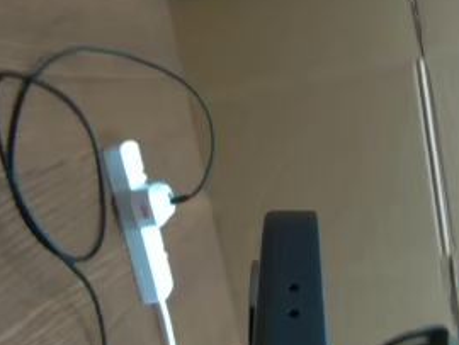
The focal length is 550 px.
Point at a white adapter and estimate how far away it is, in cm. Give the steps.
Pixel: (141, 199)
Edges: (128, 141), (169, 294)
Size in pixels = √((169 - 128)² + (294 - 141)²) = 158 px
Physical size ≈ 20.5 cm
Depth = focal length × physical size / size in pixels = 550 × 20.5 / 158 = 71.4 cm
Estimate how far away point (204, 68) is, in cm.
103.0
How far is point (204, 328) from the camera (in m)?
0.92
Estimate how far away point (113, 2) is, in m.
0.77
